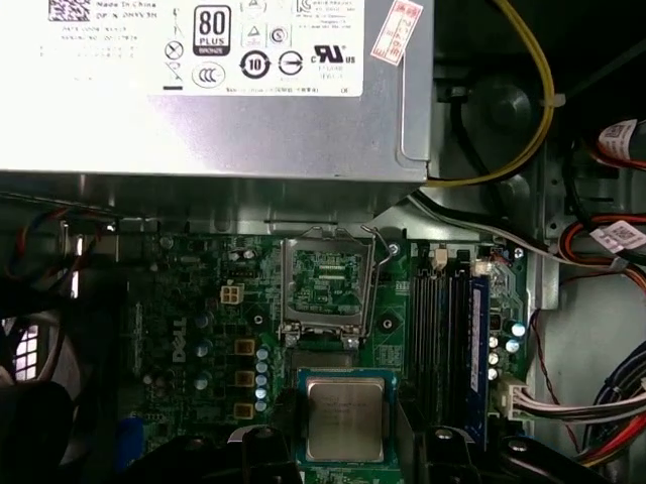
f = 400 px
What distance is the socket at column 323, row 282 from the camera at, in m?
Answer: 0.233 m, roughly.
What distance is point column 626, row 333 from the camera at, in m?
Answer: 0.244 m, roughly.
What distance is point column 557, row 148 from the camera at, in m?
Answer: 0.234 m, roughly.
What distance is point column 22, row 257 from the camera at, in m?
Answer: 0.157 m, roughly.
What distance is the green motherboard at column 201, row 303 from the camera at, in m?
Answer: 0.234 m, roughly.
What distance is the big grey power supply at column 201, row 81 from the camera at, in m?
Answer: 0.093 m, roughly.
